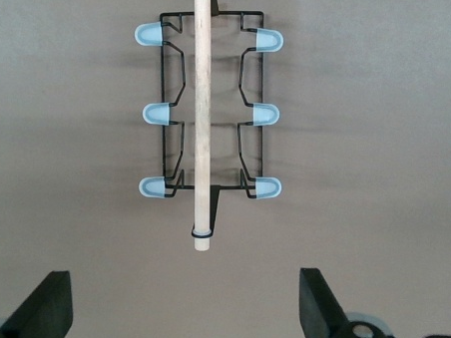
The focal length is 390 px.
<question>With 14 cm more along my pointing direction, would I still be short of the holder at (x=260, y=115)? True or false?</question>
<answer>true</answer>
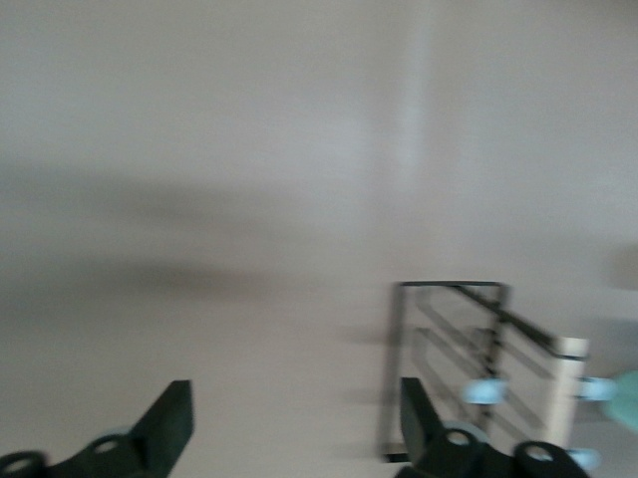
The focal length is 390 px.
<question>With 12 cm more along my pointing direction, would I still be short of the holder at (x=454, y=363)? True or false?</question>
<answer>true</answer>
